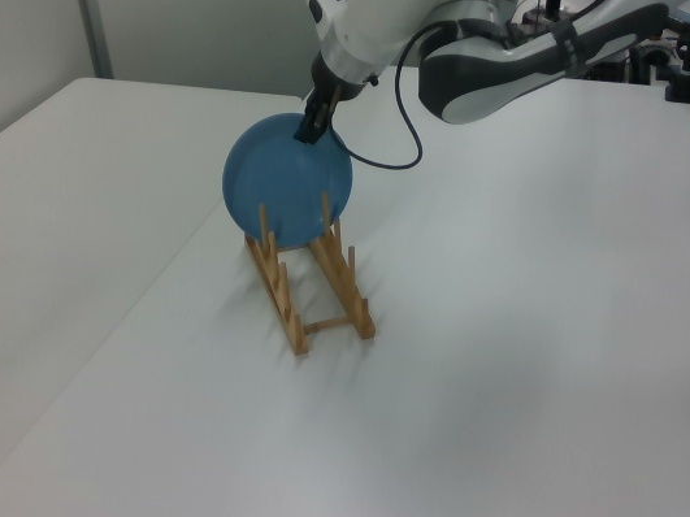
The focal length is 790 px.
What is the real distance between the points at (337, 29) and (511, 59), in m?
0.204
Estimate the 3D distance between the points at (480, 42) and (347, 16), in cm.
15.2
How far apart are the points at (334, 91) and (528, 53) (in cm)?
25.6
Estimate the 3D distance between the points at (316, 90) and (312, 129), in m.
0.052
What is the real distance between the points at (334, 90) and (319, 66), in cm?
3.5
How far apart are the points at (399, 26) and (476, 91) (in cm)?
10.9
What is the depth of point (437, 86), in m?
0.865
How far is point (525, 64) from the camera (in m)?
0.837
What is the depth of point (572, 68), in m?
0.850
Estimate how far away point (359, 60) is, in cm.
92.4
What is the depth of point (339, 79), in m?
0.991
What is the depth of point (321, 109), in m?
1.034
